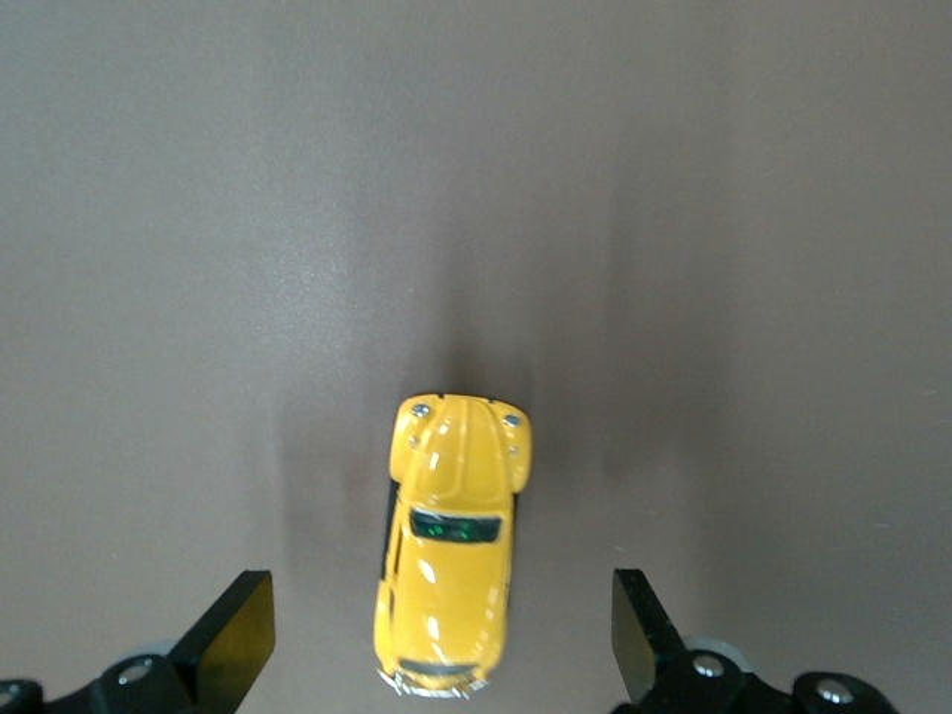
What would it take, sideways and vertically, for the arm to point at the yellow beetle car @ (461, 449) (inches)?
right: 0.2, then up: 1.3
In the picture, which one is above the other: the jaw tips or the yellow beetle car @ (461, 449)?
the yellow beetle car @ (461, 449)
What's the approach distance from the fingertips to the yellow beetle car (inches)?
0.8
